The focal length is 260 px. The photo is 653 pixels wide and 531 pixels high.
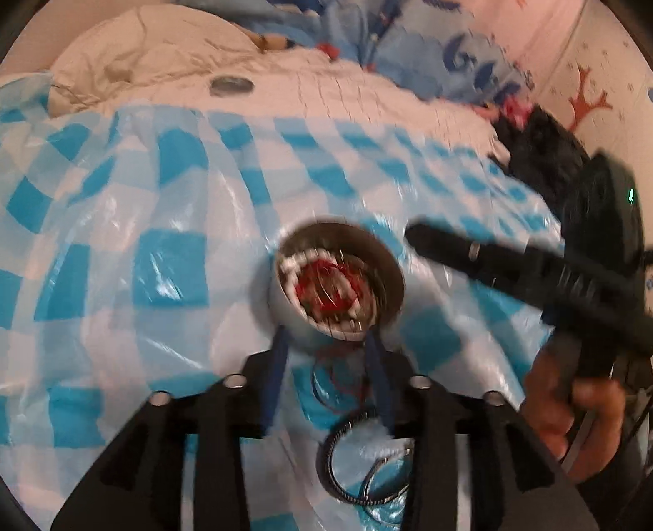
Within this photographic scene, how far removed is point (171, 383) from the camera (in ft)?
0.417

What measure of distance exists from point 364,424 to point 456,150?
58.5 cm

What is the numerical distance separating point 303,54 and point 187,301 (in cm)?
85.0

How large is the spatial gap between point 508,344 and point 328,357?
0.655 ft

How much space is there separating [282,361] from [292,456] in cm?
8.0

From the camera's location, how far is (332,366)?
7.08 inches

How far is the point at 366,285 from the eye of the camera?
209 millimetres

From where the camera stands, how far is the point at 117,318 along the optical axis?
0.414ft

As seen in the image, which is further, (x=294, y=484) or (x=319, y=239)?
(x=319, y=239)

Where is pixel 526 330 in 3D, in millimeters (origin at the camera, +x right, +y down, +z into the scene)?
(259, 82, 250)

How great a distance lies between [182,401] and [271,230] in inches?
6.89

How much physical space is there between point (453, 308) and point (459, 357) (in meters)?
0.053

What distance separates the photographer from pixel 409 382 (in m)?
0.079

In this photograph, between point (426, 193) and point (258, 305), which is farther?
point (426, 193)

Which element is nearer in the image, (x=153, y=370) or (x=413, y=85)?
(x=153, y=370)

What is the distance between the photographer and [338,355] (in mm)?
180

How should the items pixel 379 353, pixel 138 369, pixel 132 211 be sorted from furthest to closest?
pixel 132 211
pixel 138 369
pixel 379 353

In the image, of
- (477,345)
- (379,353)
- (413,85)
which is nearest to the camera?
(379,353)

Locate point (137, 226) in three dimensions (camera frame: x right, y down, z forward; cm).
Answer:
(-13.9, -2.9, 15.0)

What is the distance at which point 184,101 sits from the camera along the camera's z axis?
352 millimetres

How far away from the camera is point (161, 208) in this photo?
0.164 metres

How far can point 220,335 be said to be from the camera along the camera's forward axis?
0.166 meters

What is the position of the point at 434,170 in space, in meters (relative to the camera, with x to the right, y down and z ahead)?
(0.203, -0.178, 0.430)
